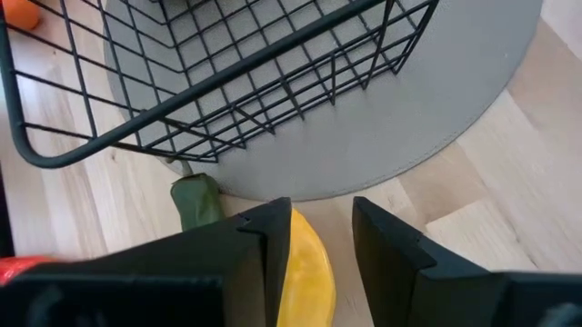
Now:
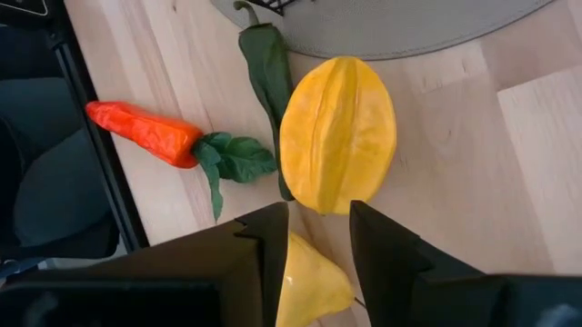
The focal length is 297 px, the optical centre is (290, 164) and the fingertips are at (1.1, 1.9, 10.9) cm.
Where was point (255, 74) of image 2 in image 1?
[187, 222]
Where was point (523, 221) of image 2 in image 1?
out of view
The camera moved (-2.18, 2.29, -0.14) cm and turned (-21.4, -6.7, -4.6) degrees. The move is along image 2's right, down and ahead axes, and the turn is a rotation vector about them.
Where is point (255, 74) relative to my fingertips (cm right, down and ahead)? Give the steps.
In image 1: (187, 222)
Lens distortion: small
With the camera's turn undone = (187, 222) rotated by (21.4, 6.7, 4.6) degrees = (225, 103)
Parallax in x = 225 - 255 = -30 px
Pixels from centre = 225 - 290 = -65 px
Depth = (focal length * move right - pixels from centre * move ahead) / parallax = (297 * (-2.18) - (-65) * (-0.14)) / (-30) = (-647.46 - 9.1) / (-30) = -656.56 / (-30) = 21.9 cm
Right of the camera = (x - centre x) * depth / focal length = (255 - 290) * 21.9 / 297 = -2.6 cm
Down from the camera = (y - centre y) * depth / focal length = (74 - 164) * 21.9 / 297 = -6.6 cm
Offset = (right, down, depth) - fingertips = (-2.6, -6.6, 21.9) - (1.1, 1.9, 10.9) = (-3.7, -8.5, 11.0) cm
Is that point where the fingertips would close? no
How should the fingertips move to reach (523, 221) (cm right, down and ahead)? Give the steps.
In image 1: out of view, so can't triangulate
Depth: about 19.6 cm
Right of the camera: about 15.6 cm
Down from the camera: about 3.8 cm
Offset = (right, down, depth) - fingertips = (15.6, 3.8, 19.6) - (1.1, 1.9, 10.9) = (14.5, 1.9, 8.7) cm
Is that point where the fingertips would close? no
